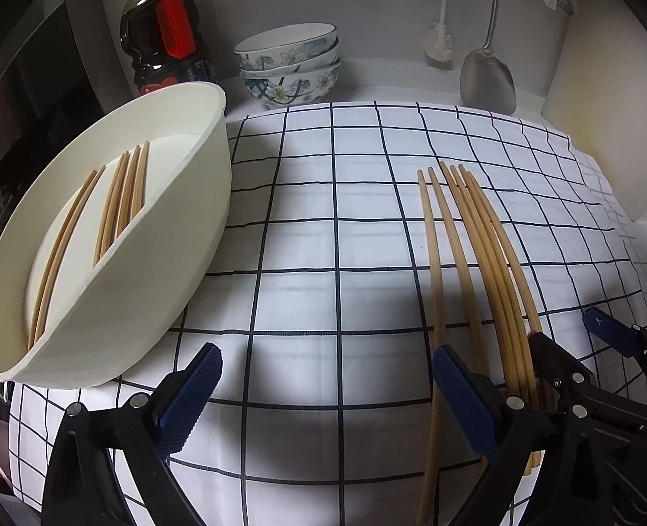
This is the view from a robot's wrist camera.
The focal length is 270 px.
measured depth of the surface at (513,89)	237 mm
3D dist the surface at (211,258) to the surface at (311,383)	95 mm
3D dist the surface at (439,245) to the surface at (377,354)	84 mm
